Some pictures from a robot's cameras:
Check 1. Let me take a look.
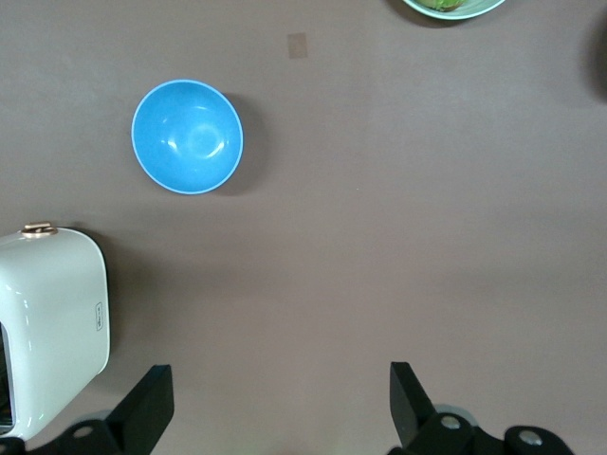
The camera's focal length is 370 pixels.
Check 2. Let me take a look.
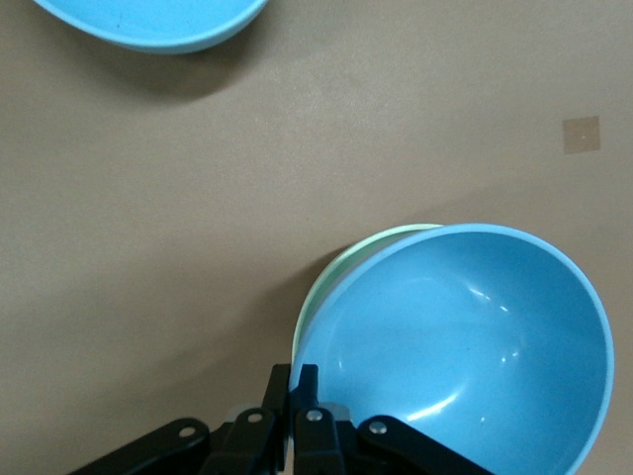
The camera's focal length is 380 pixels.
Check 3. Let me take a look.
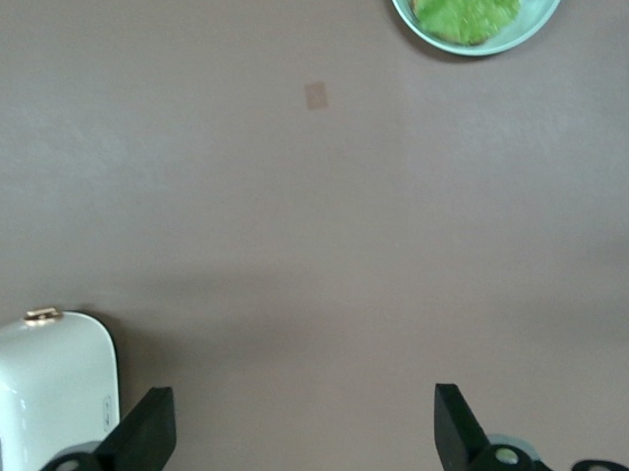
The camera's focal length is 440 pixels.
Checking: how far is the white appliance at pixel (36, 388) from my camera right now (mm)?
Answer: 442 millimetres
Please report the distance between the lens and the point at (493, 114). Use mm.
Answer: 499 millimetres
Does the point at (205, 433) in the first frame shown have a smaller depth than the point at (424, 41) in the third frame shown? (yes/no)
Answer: No
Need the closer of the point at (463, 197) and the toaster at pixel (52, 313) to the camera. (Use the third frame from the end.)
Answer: The toaster at pixel (52, 313)
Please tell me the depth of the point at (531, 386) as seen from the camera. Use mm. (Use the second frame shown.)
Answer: 168 millimetres
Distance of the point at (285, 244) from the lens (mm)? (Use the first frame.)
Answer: 530 millimetres
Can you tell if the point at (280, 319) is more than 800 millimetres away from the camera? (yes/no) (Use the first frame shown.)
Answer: No
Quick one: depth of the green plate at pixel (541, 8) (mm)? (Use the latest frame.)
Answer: 470 millimetres
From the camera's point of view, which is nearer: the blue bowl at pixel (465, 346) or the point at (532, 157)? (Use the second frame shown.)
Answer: The blue bowl at pixel (465, 346)
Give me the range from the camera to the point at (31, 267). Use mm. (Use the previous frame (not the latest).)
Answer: 216 millimetres
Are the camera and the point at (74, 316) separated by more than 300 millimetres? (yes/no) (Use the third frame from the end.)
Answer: Yes
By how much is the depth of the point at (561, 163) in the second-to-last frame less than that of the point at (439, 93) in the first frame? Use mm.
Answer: 214 millimetres
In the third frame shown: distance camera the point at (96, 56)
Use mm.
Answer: 538 millimetres
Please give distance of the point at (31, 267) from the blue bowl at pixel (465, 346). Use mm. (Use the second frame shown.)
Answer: 239 millimetres
